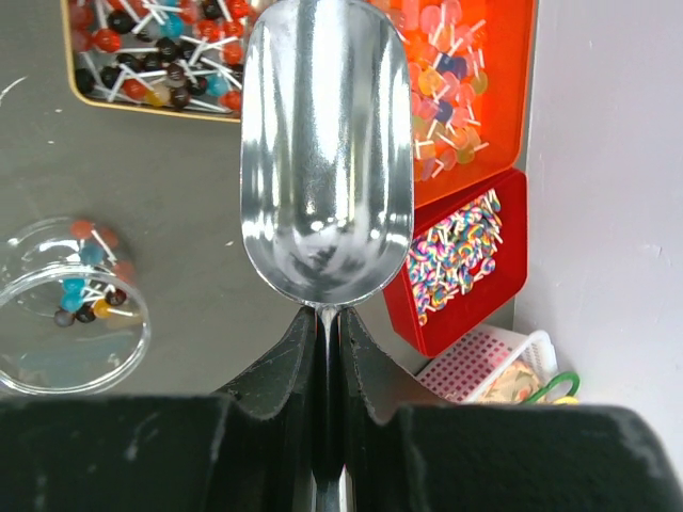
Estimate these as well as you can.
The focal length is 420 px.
Checking the empty metal scoop at pixel column 326, row 160 against the surface at column 674, row 293, the one with less depth is the empty metal scoop at pixel column 326, row 160.
The jar at pixel column 69, row 309 has a depth from the camera of 12.0 inches.
The distance between the lens and the surface at column 345, row 140 is 4.6 inches.
For the surface at column 125, row 131 versus the surface at column 613, row 82, closer to the camera is the surface at column 125, row 131.
The nearer to the camera, of the surface at column 72, row 131 and the surface at column 615, row 213, is the surface at column 72, row 131.
From where the picture was taken, the surface at column 419, row 336 is about 19.0 inches away.
The empty metal scoop at pixel column 326, row 160 lies at a distance from the jar at pixel column 69, row 309 of about 10.9 inches.
